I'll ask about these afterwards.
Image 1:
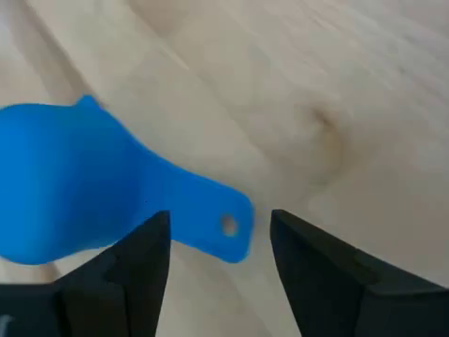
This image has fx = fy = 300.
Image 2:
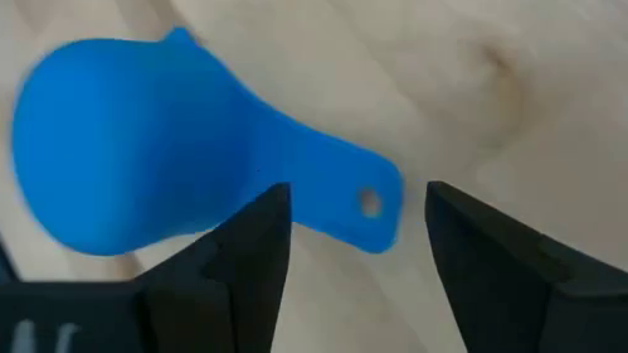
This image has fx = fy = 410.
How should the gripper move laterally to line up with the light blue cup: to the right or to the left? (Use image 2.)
left
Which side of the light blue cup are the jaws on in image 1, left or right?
right
